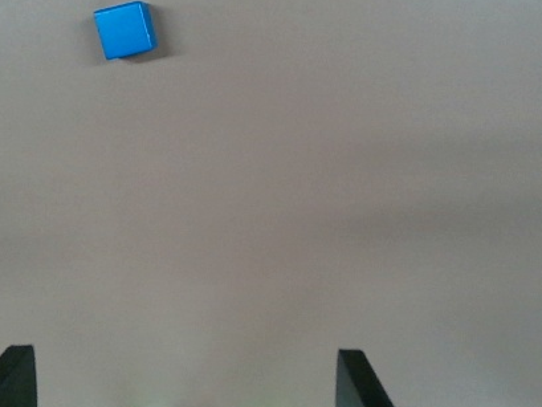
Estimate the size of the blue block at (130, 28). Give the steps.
Real size ≈ 5.4 cm
Edge pixels: (100, 36), (151, 23)
Size in the image = sqrt((151 - 100)^2 + (36 - 23)^2) = 53 px
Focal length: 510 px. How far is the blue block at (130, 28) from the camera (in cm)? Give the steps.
Distance = focal length * real size / size in the image = 510 * 5.4 / 53 = 52.0 cm
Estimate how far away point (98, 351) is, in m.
0.681
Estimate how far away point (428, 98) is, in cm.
58.6
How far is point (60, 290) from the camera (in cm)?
65.5
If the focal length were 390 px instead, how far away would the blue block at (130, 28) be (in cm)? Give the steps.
Distance = focal length * real size / size in the image = 390 * 5.4 / 53 = 39.7 cm
